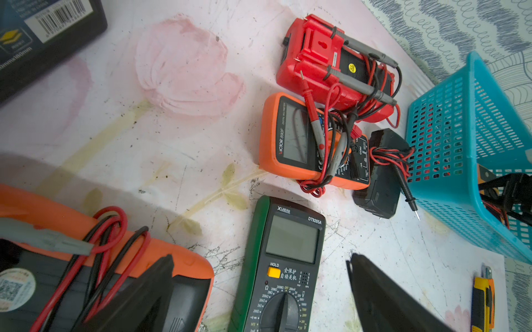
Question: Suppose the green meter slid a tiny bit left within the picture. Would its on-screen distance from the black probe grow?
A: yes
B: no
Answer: A: yes

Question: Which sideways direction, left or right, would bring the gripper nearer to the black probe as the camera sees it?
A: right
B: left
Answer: A: right

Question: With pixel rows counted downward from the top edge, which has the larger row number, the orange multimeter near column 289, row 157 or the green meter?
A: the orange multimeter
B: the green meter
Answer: B: the green meter

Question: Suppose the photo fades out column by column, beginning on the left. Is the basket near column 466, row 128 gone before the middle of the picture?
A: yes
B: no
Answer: B: no

